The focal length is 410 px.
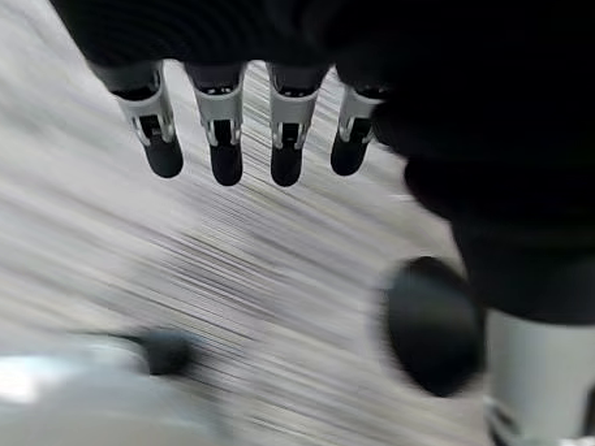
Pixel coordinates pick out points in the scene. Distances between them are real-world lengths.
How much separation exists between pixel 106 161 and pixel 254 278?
0.277 meters

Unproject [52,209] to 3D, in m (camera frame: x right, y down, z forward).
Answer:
(-0.338, -0.017, 0.559)

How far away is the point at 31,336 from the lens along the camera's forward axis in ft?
1.697

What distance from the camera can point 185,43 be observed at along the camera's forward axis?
84mm

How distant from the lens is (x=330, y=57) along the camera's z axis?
0.070 m

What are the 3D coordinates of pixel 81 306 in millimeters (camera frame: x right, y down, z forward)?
(-299, 115, 545)

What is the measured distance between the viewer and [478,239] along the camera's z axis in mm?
70

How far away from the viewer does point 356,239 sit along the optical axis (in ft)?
2.361

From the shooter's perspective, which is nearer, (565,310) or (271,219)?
(565,310)

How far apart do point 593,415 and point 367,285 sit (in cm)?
63.6

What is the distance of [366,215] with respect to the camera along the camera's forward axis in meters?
0.738

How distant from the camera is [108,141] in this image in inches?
23.74

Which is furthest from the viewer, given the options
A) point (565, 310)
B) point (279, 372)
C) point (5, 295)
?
point (279, 372)

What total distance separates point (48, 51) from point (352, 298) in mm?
591

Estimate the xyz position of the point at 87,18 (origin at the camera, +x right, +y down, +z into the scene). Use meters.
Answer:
(-0.038, -0.037, 0.078)

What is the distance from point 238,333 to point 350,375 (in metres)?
0.207

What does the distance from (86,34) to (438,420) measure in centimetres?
79.5

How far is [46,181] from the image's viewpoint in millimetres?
564

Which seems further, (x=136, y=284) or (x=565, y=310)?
(x=136, y=284)

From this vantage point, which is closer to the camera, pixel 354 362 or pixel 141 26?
pixel 141 26

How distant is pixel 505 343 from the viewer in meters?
0.080

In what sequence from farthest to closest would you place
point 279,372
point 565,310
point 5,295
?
point 279,372 → point 5,295 → point 565,310

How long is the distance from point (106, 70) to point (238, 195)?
556mm
